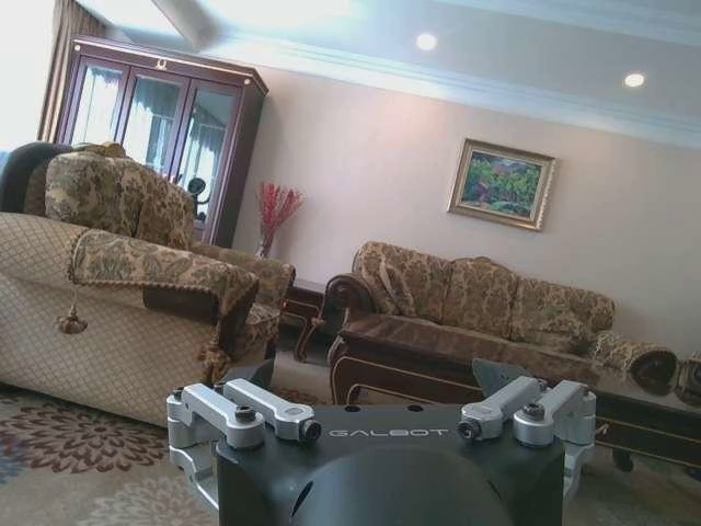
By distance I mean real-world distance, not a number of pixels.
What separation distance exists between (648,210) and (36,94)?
5094 millimetres

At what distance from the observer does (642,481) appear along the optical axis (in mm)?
2184

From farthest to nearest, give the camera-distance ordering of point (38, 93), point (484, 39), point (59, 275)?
point (38, 93)
point (484, 39)
point (59, 275)

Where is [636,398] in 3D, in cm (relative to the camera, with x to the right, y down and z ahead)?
(107.2, 48.7, 160.4)

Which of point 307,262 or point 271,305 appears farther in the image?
point 307,262

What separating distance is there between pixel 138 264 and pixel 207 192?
88.54 inches

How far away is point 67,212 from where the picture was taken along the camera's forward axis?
5.055ft

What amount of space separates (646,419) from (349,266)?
2507mm

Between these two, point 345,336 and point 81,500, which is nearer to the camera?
point 81,500

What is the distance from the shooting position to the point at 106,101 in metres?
3.580

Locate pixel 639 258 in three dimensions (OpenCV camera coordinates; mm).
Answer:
(2418, -89, 3596)

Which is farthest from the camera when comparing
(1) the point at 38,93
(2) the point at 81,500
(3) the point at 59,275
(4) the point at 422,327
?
(1) the point at 38,93

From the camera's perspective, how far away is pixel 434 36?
10.453 ft

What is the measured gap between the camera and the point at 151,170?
6.626ft

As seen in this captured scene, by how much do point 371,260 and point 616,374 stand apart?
1.799 metres

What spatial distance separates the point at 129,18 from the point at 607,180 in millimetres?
4213

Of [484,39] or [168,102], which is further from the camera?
[168,102]

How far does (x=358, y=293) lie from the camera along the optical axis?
2859mm

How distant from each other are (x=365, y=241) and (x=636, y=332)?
239.6 cm

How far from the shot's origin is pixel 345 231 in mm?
3779

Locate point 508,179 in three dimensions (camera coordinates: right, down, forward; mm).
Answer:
(1341, -764, 3670)

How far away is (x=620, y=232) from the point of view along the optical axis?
361.0cm

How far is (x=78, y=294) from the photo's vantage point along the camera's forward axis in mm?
1510
